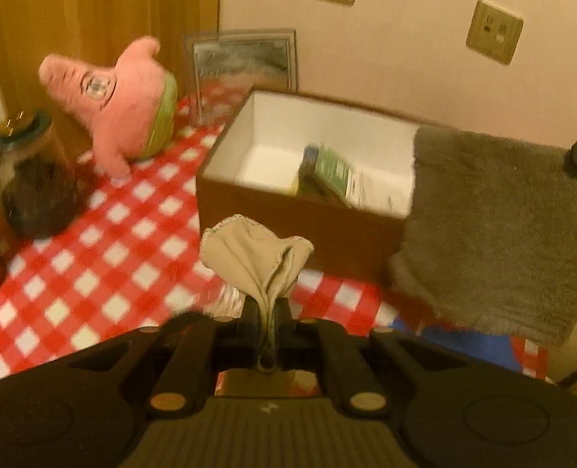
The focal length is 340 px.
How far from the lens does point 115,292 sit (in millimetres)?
362

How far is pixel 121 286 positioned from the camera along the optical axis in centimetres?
36.9

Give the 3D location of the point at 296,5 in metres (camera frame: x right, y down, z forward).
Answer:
(0.022, -0.445, 0.558)

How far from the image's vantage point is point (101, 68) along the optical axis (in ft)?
1.398

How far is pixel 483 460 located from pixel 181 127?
64.9cm

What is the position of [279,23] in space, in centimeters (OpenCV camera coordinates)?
(-1.4, -42.9, 60.3)

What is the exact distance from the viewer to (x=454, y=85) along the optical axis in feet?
1.681

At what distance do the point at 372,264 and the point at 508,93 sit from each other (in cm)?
40.4

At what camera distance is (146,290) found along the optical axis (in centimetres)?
37.1

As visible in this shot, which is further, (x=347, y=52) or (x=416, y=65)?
(x=347, y=52)

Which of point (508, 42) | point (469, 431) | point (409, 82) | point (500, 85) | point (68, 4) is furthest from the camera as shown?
point (409, 82)

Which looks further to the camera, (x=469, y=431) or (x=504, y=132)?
(x=504, y=132)

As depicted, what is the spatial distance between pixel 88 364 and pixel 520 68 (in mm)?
645

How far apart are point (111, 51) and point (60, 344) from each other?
0.464 m

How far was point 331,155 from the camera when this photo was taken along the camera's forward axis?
462mm

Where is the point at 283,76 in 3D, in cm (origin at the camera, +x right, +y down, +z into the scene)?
(-0.7, -30.5, 61.1)

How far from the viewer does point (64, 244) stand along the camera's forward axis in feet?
1.294

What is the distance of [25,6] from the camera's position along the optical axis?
0.910ft

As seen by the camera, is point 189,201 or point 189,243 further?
point 189,201

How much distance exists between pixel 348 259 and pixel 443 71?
39.4 cm

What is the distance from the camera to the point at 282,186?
1.704 ft

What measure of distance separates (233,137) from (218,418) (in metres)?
0.427

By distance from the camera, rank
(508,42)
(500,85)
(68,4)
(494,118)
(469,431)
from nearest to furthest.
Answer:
(469,431), (68,4), (508,42), (500,85), (494,118)
